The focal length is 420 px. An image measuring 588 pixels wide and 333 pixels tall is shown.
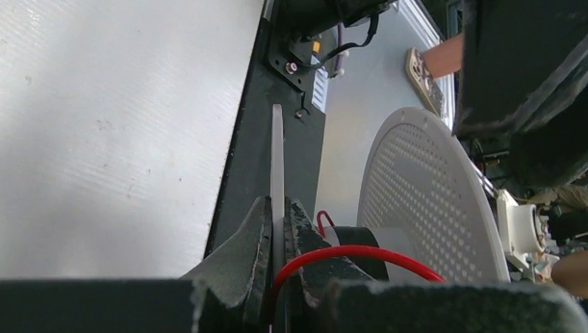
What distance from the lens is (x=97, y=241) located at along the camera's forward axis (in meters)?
0.29

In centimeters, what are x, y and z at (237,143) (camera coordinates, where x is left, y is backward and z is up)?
(5.6, -41.3, 2.3)

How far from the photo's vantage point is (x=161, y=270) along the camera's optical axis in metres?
0.33

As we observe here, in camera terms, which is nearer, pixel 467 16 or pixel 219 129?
pixel 467 16

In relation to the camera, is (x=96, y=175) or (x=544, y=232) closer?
(x=96, y=175)

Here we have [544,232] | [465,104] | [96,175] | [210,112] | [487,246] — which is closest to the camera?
[465,104]

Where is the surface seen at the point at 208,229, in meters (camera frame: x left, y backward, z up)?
(0.076, -0.368, -0.055)

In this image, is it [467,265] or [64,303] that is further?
[467,265]

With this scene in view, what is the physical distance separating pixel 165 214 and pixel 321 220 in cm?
21.4

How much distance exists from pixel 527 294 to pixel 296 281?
0.164 feet

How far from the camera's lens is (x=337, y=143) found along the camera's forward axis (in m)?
0.56

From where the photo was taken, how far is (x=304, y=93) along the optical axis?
0.51 meters

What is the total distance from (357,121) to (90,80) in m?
0.39

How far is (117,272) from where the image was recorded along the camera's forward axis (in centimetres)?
29.8

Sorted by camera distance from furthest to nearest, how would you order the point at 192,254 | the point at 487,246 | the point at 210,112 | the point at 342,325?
the point at 210,112, the point at 192,254, the point at 487,246, the point at 342,325

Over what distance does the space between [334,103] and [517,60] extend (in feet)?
1.56

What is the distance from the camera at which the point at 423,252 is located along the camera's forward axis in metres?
0.17

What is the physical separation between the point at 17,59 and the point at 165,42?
12.3 cm

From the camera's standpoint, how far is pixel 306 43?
1.690 ft

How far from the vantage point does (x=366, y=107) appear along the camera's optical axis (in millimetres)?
637

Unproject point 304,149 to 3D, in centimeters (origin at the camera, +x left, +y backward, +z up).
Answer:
(-1.2, -49.4, 2.0)

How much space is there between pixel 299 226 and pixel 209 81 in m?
0.31

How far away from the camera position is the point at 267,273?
0.09m
